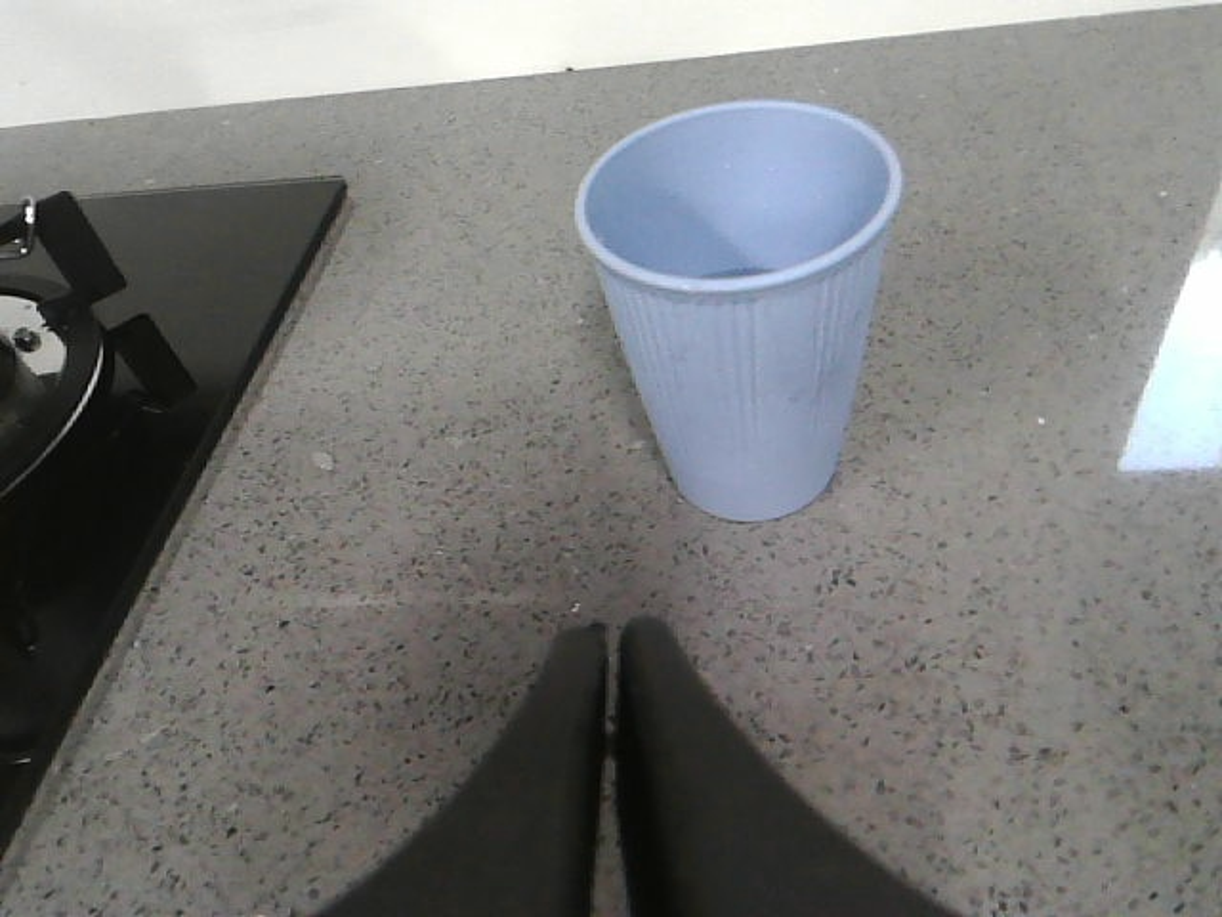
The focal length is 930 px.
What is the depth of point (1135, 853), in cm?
21.9
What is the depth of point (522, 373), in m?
0.365
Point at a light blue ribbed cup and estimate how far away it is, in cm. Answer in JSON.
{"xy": [732, 220], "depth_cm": 28.1}
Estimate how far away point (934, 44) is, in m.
0.485
